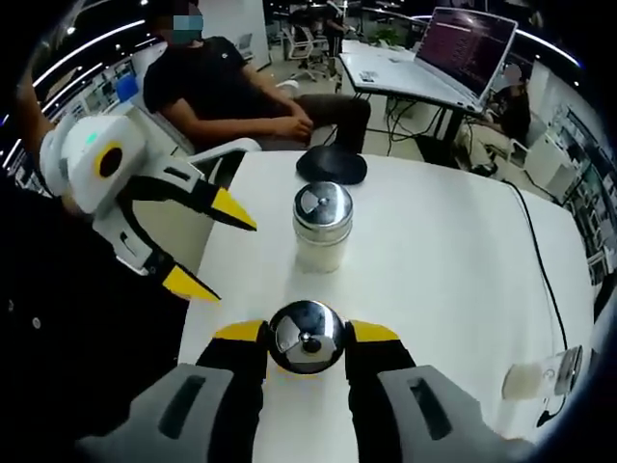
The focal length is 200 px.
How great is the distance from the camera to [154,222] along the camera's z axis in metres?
1.265

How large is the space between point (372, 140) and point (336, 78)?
1921mm

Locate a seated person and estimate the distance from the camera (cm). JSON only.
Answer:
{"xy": [232, 87], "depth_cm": 58.4}

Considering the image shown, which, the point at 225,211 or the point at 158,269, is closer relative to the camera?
the point at 158,269

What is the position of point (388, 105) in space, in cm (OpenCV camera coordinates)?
(83.6, -126.2, 163.3)

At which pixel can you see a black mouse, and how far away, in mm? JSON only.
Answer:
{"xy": [331, 164], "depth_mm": 269}

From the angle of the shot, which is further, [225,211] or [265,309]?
[265,309]

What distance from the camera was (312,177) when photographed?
0.274 m

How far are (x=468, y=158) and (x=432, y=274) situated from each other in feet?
6.147

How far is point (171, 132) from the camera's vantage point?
51.7 centimetres

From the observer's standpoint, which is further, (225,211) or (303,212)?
(225,211)

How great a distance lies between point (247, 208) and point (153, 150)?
14.7 cm

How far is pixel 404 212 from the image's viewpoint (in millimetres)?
249

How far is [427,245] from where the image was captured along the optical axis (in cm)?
22.1

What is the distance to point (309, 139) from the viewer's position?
26.17 inches

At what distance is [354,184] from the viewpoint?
0.909 feet

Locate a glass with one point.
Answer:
(540,371)

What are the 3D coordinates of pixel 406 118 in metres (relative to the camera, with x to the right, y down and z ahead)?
(1.126, -1.265, 1.815)

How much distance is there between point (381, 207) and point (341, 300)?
0.133 metres

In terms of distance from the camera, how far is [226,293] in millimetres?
202
